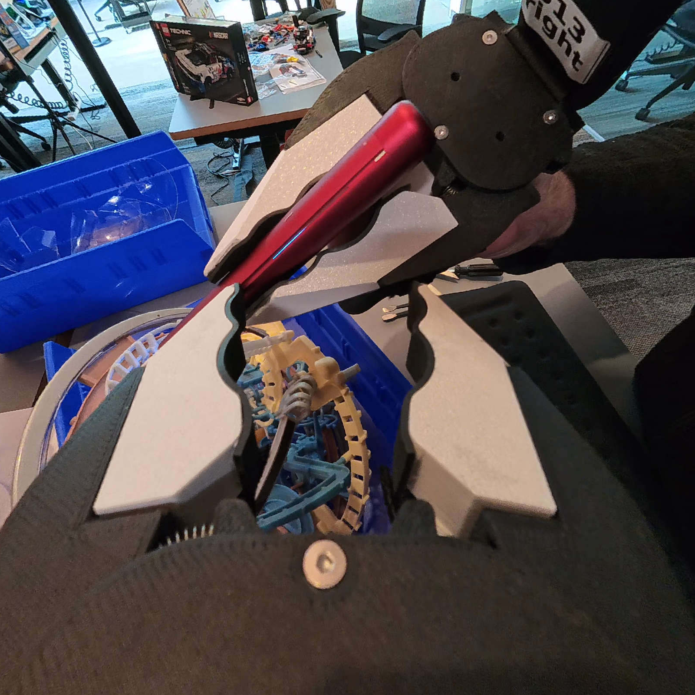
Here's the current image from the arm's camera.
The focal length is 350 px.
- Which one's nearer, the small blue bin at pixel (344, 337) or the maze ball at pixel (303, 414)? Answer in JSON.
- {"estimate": "maze ball"}
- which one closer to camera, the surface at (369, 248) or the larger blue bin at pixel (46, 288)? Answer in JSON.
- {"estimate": "surface at (369, 248)"}
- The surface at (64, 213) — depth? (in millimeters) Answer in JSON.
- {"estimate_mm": 458}
